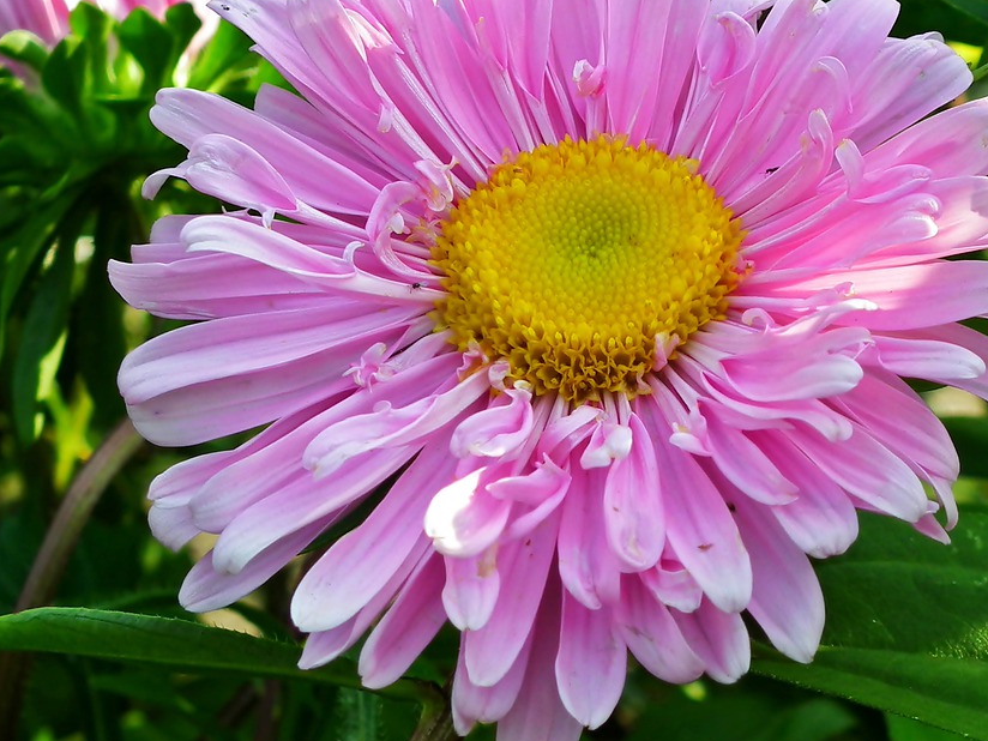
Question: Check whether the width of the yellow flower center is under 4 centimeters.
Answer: yes

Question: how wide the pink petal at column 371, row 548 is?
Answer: about 0.5 centimeters

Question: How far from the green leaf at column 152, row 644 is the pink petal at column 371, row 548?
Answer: about 1.9 centimeters

